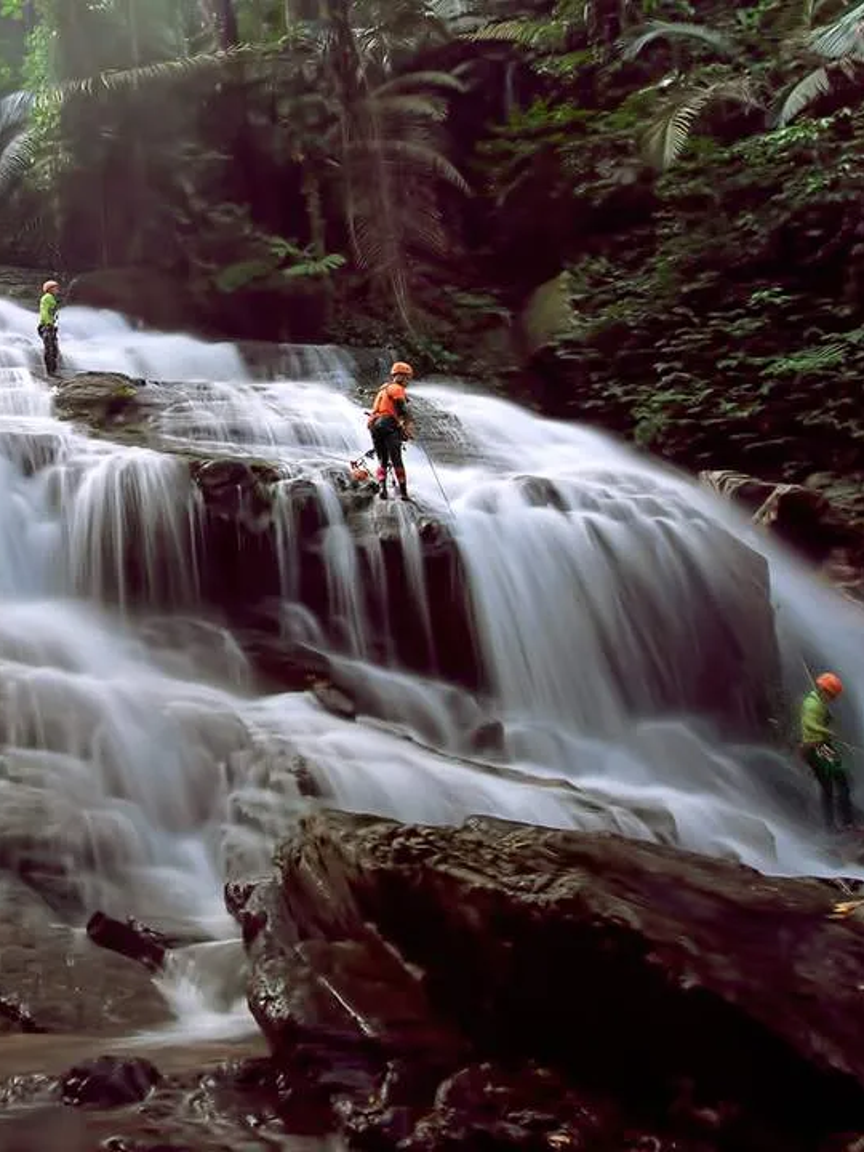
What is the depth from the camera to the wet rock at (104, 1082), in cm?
426.6
